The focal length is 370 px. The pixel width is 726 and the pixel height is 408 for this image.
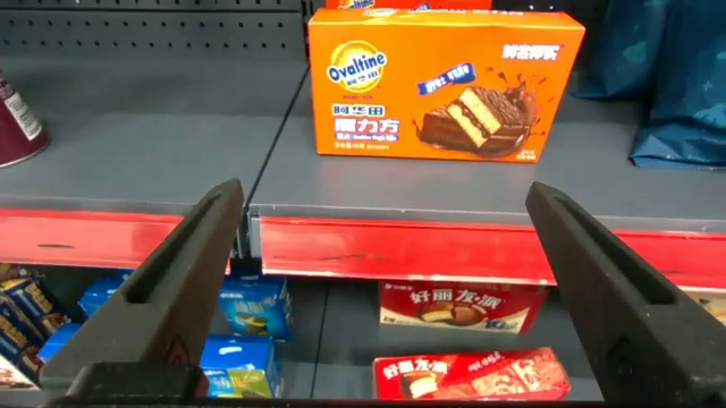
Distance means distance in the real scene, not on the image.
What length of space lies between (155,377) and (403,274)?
21.7 cm

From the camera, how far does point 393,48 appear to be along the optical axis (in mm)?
257

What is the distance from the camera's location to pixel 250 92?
0.406 m

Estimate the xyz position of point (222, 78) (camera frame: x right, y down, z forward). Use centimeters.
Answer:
(-16.4, -14.9, 43.8)

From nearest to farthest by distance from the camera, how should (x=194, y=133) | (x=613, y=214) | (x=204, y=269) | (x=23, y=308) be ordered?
(x=204, y=269), (x=613, y=214), (x=194, y=133), (x=23, y=308)

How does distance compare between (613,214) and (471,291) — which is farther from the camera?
(471,291)

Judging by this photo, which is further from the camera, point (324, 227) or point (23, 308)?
point (23, 308)

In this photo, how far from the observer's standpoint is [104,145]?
320 mm

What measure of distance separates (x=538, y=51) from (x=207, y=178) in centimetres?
25.3

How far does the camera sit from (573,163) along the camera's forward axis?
0.299 metres

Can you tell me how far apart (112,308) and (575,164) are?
0.320 meters

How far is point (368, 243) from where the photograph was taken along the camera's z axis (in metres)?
0.258

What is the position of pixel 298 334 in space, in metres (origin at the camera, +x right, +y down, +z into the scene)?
(-0.109, 0.228, 0.649)

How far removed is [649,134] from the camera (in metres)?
0.304

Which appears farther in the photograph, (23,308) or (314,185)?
(23,308)

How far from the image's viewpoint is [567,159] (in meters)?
0.303

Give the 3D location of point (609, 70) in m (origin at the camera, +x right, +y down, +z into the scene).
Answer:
(0.256, -0.138, 0.380)

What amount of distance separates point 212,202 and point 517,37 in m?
0.231

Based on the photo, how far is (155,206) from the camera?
10.19 inches

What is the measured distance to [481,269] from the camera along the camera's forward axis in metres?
0.261

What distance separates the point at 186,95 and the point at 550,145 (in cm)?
36.8

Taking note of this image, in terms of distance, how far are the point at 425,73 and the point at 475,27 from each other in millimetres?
43

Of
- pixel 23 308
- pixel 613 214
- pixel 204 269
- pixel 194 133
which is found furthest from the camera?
pixel 23 308
